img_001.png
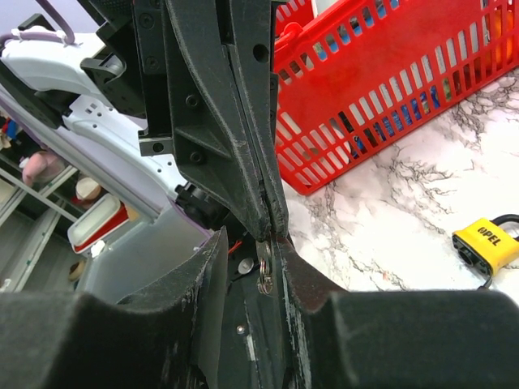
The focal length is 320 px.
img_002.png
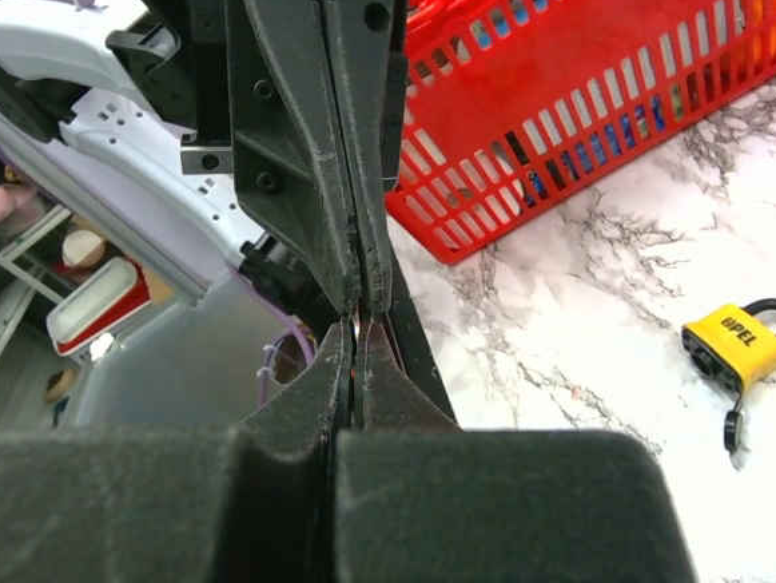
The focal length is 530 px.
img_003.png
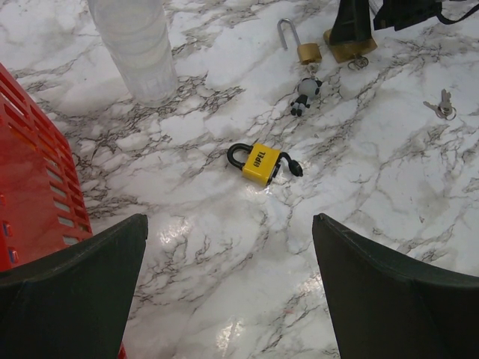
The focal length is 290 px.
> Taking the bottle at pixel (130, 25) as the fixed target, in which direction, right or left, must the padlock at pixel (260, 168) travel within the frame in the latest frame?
left
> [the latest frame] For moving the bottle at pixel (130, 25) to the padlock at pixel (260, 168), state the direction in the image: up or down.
down
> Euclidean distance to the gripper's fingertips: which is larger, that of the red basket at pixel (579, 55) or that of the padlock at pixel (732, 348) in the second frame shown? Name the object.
red basket
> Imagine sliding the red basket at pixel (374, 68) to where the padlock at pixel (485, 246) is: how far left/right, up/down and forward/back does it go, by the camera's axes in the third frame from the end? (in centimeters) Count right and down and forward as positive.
[+6.9, +20.7, -9.9]
